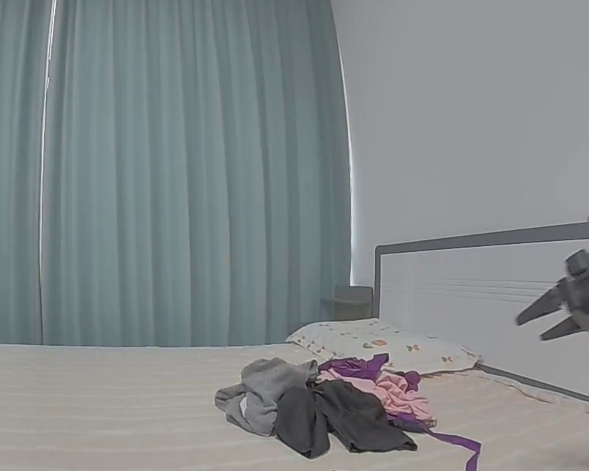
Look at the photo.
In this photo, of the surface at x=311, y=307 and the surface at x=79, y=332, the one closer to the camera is the surface at x=79, y=332.
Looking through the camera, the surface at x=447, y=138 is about 5.0 ft away.
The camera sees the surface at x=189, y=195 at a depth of 6.4 ft.
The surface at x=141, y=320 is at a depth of 5.9 ft.
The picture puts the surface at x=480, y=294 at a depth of 4.3 ft.
